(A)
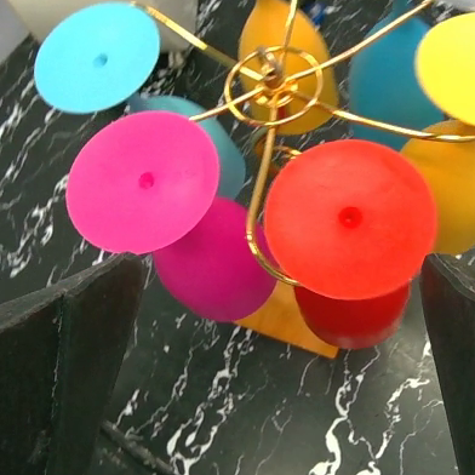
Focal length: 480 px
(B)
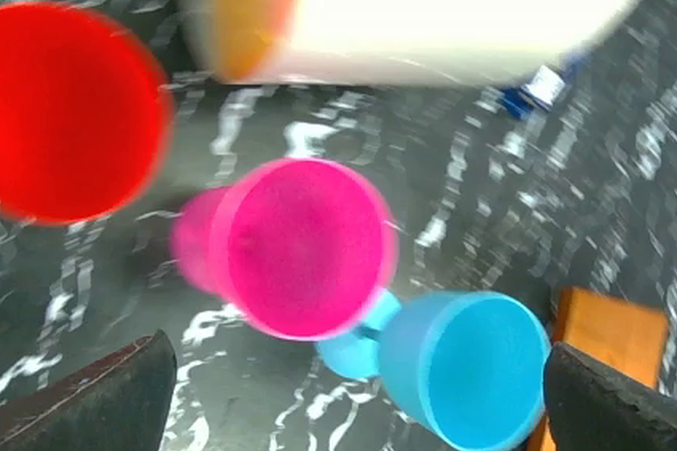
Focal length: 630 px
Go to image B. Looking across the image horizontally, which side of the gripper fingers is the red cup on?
left
